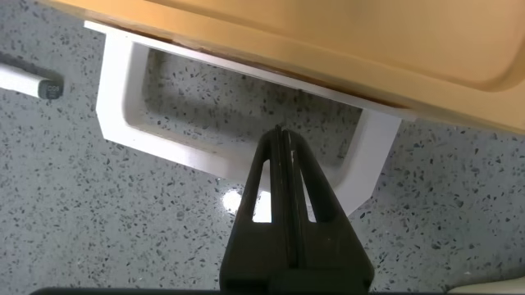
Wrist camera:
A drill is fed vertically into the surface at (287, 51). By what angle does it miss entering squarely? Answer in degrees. 8 deg
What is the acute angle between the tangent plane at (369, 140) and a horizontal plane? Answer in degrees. 2 deg
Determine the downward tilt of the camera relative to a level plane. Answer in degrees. 78 deg
